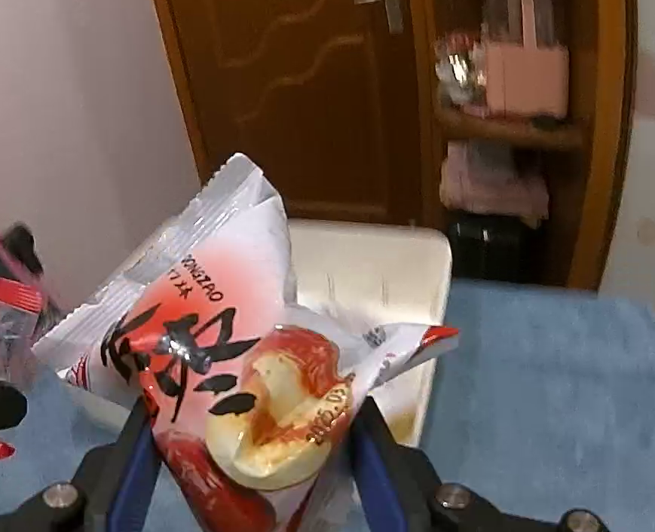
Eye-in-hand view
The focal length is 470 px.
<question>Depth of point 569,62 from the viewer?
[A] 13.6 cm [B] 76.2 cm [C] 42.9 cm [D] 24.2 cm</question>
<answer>[B]</answer>
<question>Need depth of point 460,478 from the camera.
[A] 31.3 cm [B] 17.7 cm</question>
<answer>[A]</answer>
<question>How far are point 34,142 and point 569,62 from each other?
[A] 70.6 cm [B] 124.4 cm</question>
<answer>[B]</answer>
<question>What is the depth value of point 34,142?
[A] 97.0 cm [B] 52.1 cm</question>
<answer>[A]</answer>
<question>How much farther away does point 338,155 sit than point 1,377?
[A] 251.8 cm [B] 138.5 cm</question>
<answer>[B]</answer>
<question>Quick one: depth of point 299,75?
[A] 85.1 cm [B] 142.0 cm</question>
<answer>[B]</answer>
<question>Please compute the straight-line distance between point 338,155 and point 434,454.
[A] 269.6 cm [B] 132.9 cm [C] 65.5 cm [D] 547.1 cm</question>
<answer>[B]</answer>
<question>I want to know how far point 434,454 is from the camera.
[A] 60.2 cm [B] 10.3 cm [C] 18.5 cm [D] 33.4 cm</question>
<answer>[D]</answer>
